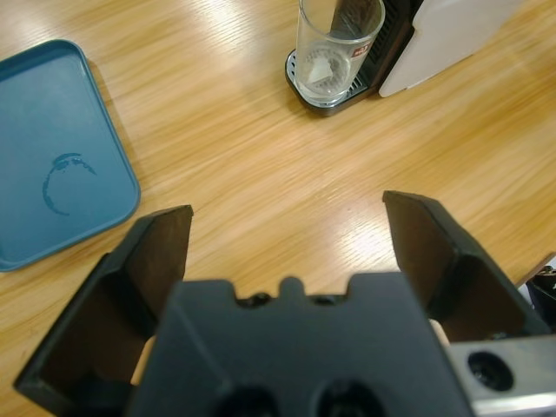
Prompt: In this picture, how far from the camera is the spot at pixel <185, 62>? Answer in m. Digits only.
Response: 0.309

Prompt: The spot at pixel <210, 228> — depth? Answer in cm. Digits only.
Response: 28.1

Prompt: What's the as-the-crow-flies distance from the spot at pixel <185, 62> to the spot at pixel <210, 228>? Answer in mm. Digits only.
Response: 204

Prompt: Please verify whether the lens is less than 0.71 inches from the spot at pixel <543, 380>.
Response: No

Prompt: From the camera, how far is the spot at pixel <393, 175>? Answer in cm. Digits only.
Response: 30.7

